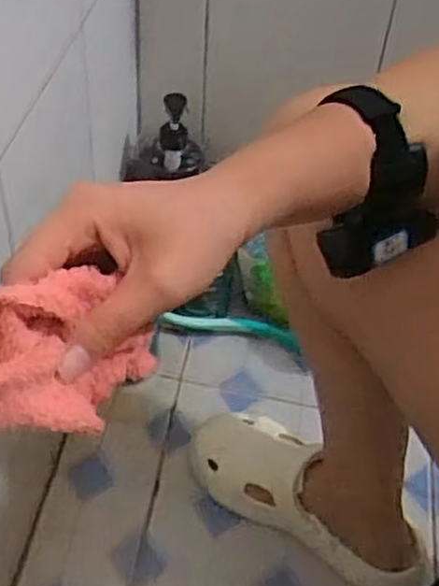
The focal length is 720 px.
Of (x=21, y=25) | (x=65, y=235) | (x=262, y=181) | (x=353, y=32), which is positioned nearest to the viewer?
(x=65, y=235)

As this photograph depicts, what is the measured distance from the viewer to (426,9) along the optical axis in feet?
2.71

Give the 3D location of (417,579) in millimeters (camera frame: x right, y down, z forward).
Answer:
(197, 287, 810)

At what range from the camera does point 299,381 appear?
0.98 meters

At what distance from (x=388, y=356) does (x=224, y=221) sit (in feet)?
0.74

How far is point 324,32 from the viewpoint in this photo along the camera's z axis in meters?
0.85

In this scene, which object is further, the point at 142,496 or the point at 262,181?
the point at 142,496

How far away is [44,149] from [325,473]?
50.4 centimetres

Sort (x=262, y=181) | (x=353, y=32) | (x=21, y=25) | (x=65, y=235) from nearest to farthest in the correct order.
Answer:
1. (x=65, y=235)
2. (x=262, y=181)
3. (x=21, y=25)
4. (x=353, y=32)

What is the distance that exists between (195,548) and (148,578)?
0.203ft

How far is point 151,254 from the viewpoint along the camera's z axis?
1.110ft

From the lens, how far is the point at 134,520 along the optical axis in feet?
2.72

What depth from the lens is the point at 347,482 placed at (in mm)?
764

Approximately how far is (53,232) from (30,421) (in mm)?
84

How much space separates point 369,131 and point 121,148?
1.856ft

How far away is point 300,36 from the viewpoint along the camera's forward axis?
2.802 feet

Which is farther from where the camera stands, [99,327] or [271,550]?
[271,550]

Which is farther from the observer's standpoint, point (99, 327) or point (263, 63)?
point (263, 63)

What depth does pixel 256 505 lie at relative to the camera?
2.705ft

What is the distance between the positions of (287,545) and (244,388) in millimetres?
198

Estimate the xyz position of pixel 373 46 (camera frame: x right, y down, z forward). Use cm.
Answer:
(18.4, -29.6, 85.7)

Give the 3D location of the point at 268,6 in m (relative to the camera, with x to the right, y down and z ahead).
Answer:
(0.058, -0.334, 0.815)

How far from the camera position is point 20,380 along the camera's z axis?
30.7 centimetres
